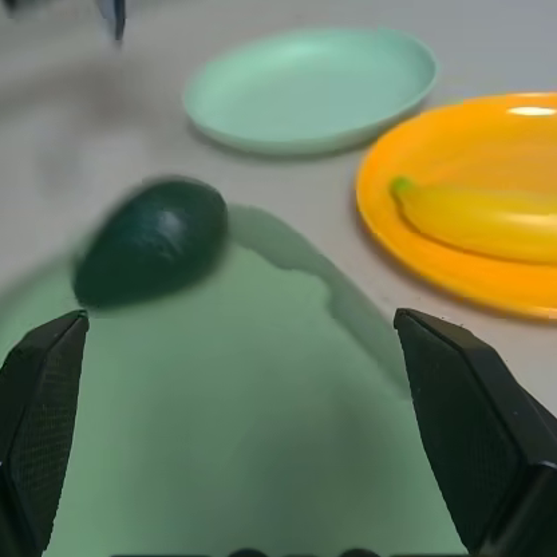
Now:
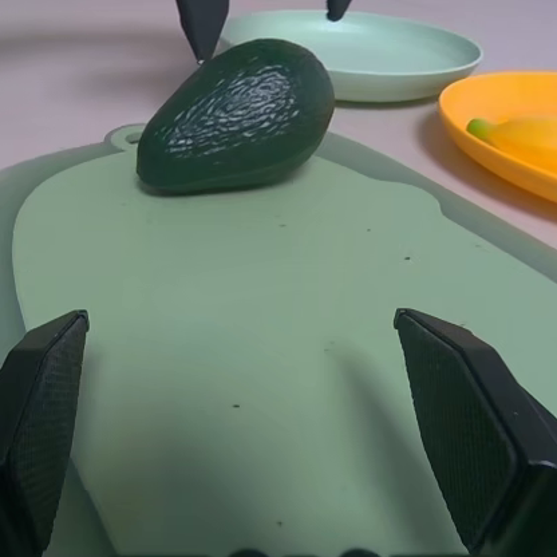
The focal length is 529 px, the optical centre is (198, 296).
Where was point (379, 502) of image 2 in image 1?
out of view
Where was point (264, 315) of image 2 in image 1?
[158, 419]
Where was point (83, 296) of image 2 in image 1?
hidden
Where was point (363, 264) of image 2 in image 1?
[245, 363]
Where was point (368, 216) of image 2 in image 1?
[266, 308]
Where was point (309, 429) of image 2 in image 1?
[162, 518]
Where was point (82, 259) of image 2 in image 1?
hidden
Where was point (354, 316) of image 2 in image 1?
[222, 417]
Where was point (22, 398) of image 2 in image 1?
on the gripper
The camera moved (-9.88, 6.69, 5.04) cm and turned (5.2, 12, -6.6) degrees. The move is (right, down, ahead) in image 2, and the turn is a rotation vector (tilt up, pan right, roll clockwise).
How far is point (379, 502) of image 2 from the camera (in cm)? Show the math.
In image 1: out of view, so can't triangulate
Depth by eye ≈ 12.7 cm
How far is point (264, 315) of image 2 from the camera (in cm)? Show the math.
In image 1: (158, 419)
Lens distortion: small
With the camera's turn undone = (158, 419) rotated by (-5.2, -12, 6.6) degrees = (23, 465)
Disparity in x = 23 - 264 = -241 px
Pixels from centre = 23 - 198 = -175 px
Depth = (focal length × move right - pixels from centre × move ahead) / disparity = (529 × (-9.88) - (-175) × 5.04) / (-241) = (-5226.52 - (-882)) / (-241) = -4344.52 / (-241) = 18.0 cm
